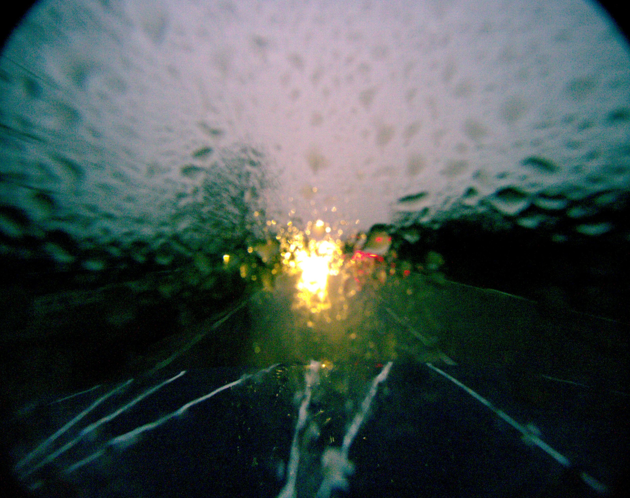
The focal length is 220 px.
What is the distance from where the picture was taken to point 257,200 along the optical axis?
18074 mm

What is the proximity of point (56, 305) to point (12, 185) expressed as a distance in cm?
1173

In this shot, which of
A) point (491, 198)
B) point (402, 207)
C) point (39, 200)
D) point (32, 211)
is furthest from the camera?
point (402, 207)

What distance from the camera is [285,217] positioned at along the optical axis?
71.1 meters

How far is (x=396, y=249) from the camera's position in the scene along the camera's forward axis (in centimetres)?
2880

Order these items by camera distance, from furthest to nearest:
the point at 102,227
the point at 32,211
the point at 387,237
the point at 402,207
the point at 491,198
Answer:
1. the point at 387,237
2. the point at 402,207
3. the point at 491,198
4. the point at 102,227
5. the point at 32,211

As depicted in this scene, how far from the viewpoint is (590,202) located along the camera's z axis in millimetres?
10059

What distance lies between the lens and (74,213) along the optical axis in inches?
276

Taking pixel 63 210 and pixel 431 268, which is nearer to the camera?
pixel 63 210

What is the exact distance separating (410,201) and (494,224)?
13995mm

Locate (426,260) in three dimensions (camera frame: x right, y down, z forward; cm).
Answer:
(954, 74, 1911)

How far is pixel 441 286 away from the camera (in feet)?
30.3

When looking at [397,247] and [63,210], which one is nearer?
[63,210]

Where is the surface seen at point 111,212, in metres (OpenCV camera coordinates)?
(-6.78, -1.28, 7.33)

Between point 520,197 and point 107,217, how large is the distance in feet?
58.3

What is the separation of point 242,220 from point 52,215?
41.0 ft

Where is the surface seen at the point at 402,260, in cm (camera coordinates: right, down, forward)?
(905, 90, 2313)

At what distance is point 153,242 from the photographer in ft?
32.4

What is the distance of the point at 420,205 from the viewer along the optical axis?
3290 cm

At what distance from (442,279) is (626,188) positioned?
787 cm

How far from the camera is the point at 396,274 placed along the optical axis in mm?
13158

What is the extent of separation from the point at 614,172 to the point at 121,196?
57.6ft
